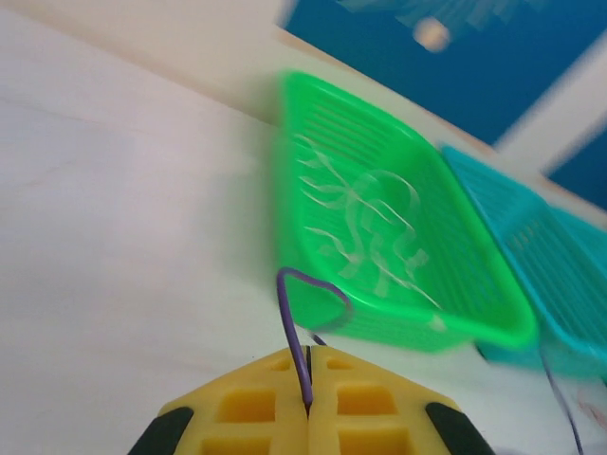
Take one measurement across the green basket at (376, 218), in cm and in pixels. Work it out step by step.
Physical span ≈ 33.1 cm
Edge pixels: (281, 85), (445, 347)
Span in the image = √((445 − 281)² + (347 − 85)²) = 309 px
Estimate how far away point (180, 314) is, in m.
0.284
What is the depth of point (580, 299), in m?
0.546
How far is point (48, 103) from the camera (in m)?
0.364
